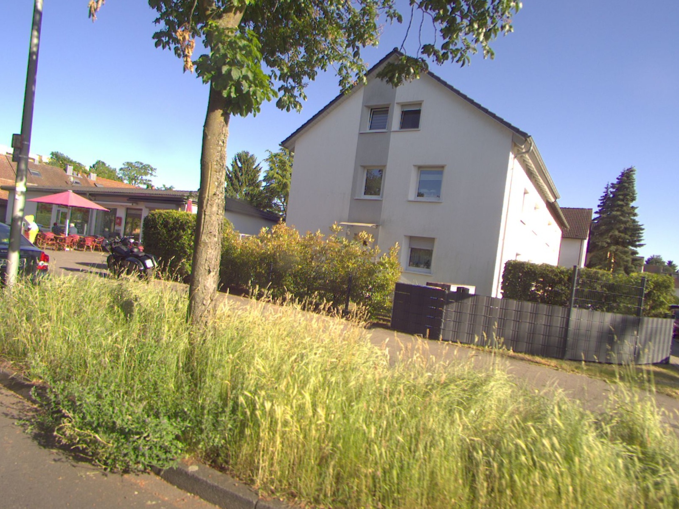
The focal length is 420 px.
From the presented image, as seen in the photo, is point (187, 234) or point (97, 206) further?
point (97, 206)

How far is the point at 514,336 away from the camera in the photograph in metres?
8.62

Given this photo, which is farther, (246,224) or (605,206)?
(605,206)

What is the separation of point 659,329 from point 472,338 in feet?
15.3

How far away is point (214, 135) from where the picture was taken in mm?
4524

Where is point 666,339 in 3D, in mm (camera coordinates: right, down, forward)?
(7880, 1983, 10070)

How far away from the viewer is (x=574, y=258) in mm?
40078

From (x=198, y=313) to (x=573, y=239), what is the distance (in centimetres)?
4309

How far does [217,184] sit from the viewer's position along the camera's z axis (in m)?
4.52

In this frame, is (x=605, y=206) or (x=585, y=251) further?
(x=605, y=206)

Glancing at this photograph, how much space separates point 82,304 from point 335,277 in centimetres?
643

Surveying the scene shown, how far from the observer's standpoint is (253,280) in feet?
40.2

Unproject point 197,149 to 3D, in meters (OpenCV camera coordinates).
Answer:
(-1.49, -1.07, 4.44)

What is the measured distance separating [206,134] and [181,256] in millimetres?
9366

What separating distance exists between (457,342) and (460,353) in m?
1.25

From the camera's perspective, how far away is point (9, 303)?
5.92 metres

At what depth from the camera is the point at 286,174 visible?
5562 cm

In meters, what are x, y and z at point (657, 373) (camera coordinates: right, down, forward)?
(6.49, 2.33, 8.52)

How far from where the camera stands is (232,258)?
490 inches

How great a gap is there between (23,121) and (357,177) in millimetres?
13473

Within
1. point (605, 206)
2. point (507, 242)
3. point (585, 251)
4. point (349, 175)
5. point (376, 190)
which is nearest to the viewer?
point (507, 242)

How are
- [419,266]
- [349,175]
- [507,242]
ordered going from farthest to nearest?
[349,175], [419,266], [507,242]

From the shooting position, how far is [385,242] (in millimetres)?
17517
